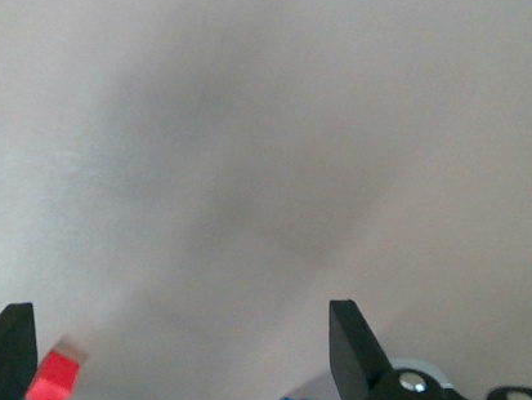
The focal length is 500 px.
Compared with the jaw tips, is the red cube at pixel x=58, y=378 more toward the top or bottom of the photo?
bottom
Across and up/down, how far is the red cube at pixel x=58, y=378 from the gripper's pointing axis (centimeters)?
15 left and 24 down
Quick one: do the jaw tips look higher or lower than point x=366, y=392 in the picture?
higher
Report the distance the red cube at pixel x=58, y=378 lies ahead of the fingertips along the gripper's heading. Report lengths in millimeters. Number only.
320
